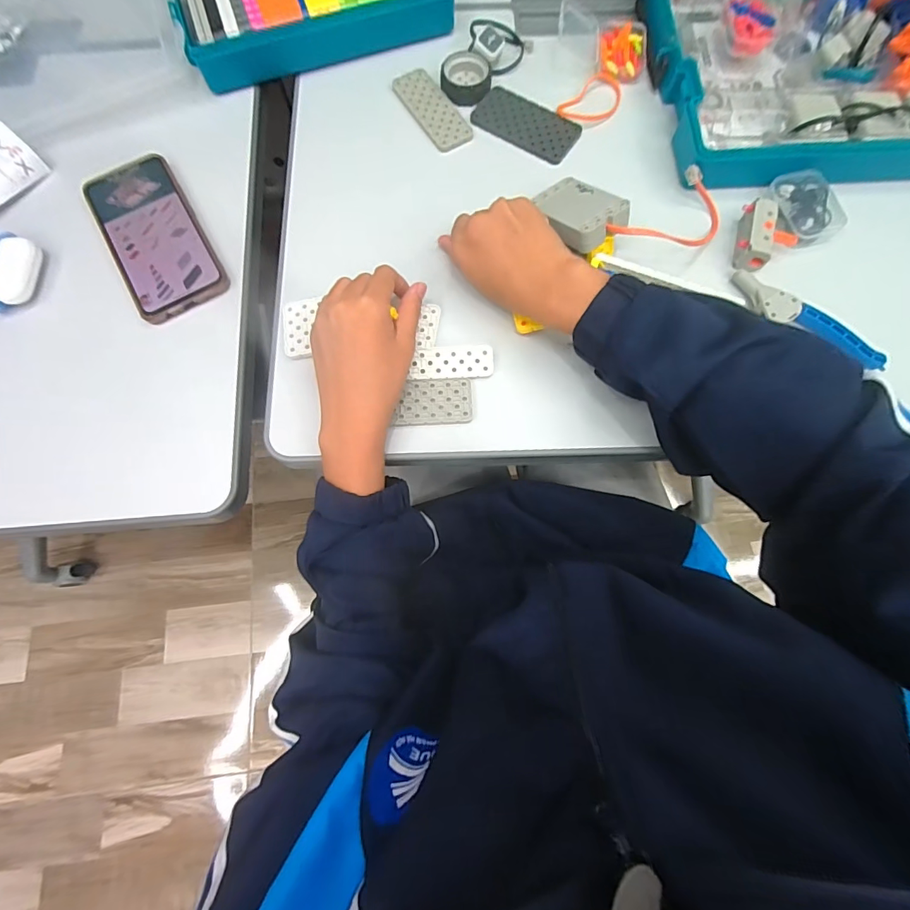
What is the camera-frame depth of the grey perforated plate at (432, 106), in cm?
44.0
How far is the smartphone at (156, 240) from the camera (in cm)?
39.5
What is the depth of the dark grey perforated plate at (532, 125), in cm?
43.8
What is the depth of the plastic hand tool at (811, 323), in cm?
37.2
